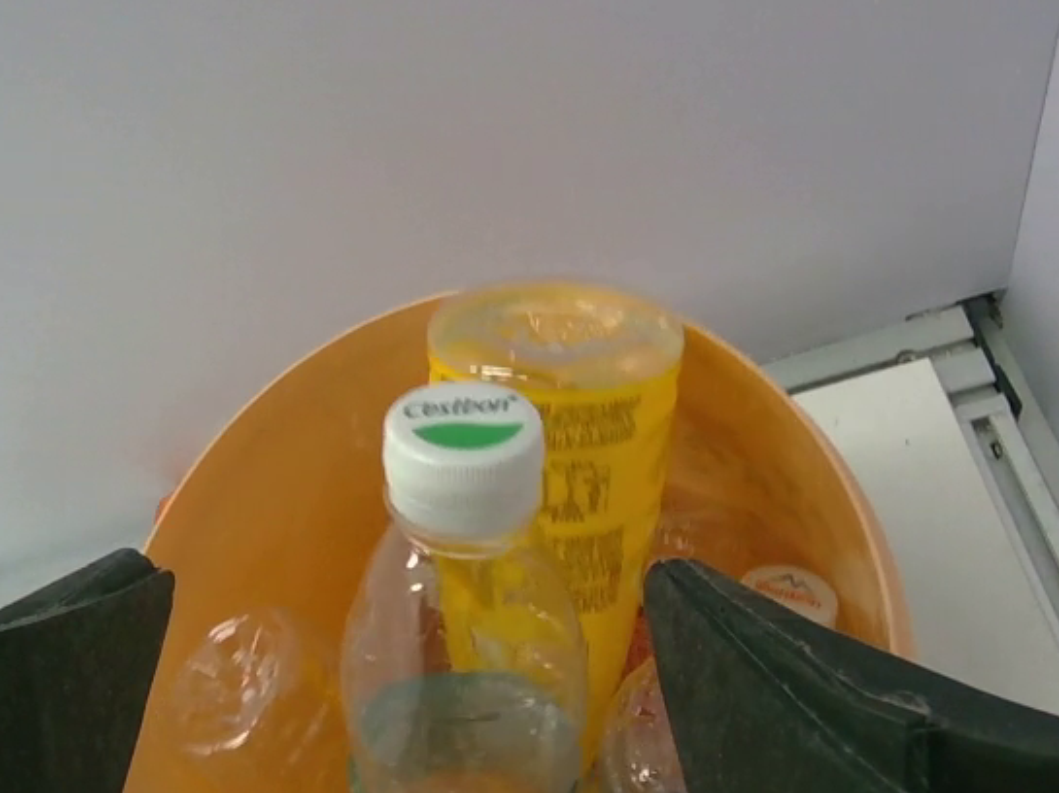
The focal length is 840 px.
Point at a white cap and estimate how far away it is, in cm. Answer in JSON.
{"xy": [461, 426], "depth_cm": 17.5}
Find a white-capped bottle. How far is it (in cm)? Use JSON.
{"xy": [467, 768], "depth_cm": 21.3}
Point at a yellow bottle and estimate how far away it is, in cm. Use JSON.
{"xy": [576, 341], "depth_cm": 21.3}
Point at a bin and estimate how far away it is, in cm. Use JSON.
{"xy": [271, 519], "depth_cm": 31.9}
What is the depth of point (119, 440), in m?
0.541
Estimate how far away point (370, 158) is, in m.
0.365
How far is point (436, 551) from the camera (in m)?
0.184
